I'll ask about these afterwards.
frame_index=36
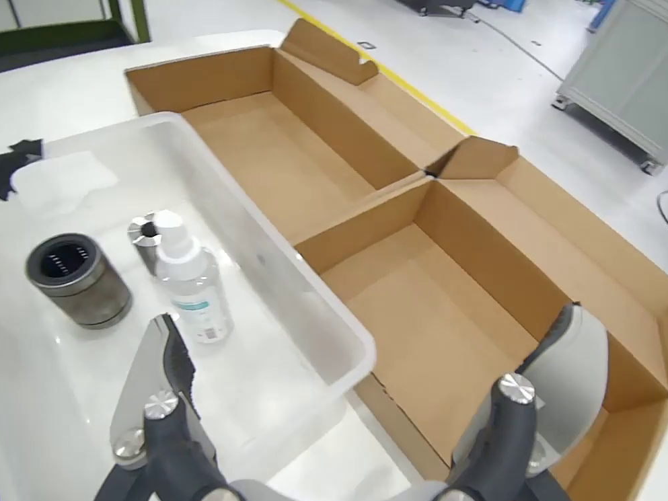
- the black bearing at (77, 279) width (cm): 5.0
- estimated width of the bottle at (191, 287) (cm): 3.9
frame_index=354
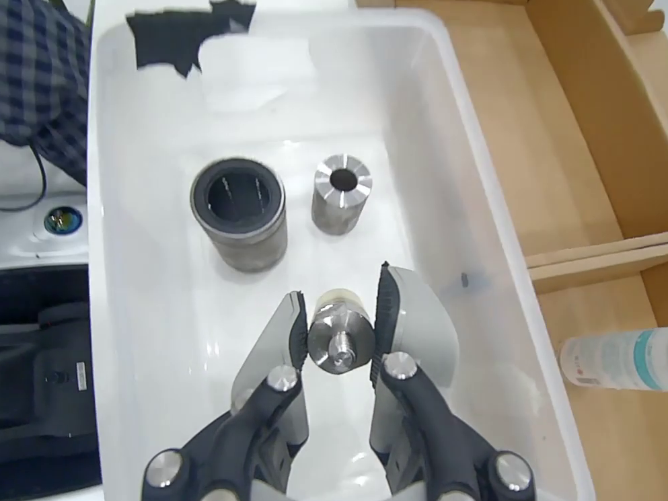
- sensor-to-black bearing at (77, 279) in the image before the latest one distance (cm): 22.7
